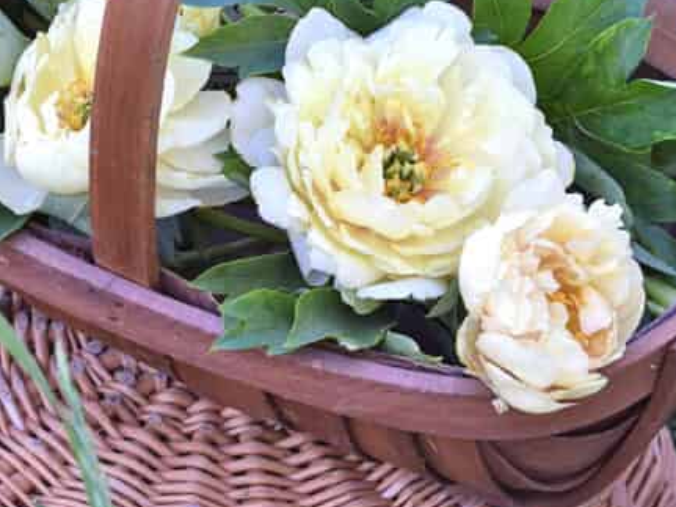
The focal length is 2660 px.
The width of the peony flower at x=392, y=149 is 0.15 m.
The peony flower at x=392, y=149 is at a depth of 1.32 m.
